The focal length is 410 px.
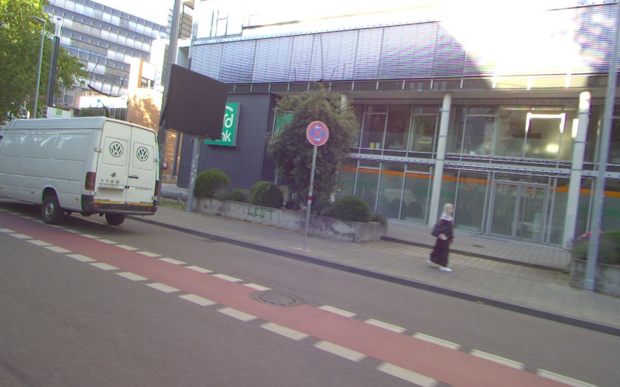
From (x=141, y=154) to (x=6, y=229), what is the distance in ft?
10.1

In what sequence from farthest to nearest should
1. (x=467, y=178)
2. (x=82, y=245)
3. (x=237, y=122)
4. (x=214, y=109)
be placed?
(x=237, y=122)
(x=467, y=178)
(x=214, y=109)
(x=82, y=245)

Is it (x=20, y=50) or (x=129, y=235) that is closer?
(x=129, y=235)

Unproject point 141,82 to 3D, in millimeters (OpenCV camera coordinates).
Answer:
(-25535, -16279, 62399)

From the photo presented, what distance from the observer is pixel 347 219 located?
12.5m

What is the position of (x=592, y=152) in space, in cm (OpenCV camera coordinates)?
(1212, -171, 1731)

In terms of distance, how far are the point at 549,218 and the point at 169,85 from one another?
17.2m

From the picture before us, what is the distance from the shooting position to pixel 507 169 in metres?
17.9

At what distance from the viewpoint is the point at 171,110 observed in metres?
13.9

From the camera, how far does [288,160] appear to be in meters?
13.7

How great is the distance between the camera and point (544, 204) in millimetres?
17995

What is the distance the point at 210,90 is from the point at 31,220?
280 inches

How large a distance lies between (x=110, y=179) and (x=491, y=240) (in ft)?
46.4

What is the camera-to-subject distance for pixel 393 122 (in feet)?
90.9

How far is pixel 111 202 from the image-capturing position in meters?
9.15

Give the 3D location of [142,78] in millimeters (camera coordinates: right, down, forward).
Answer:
(-23510, -15600, 57652)

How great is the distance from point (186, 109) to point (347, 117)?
5.59 m

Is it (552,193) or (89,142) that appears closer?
(89,142)

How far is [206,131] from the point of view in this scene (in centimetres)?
1507

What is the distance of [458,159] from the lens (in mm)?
20003

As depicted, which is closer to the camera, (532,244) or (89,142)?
(89,142)

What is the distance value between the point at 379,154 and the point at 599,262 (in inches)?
543

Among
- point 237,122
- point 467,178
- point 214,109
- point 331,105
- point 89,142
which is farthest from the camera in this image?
point 237,122
